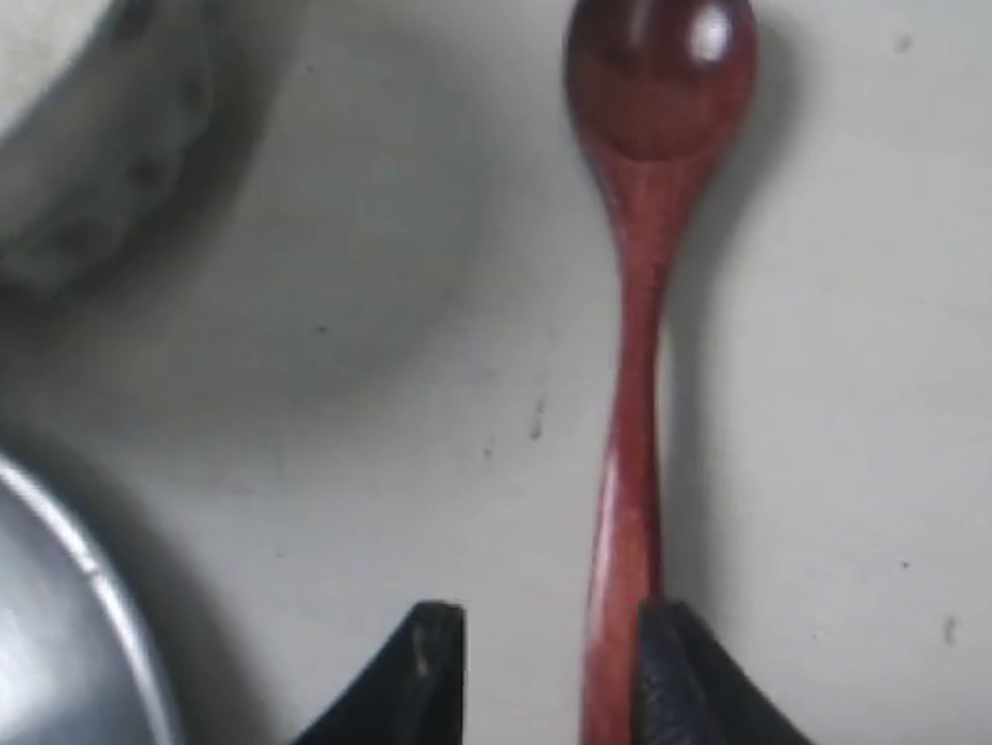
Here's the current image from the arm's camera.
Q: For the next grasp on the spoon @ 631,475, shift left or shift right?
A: Right
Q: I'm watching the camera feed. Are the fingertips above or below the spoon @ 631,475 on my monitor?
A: Below
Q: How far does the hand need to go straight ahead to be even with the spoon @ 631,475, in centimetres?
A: 5.2 cm
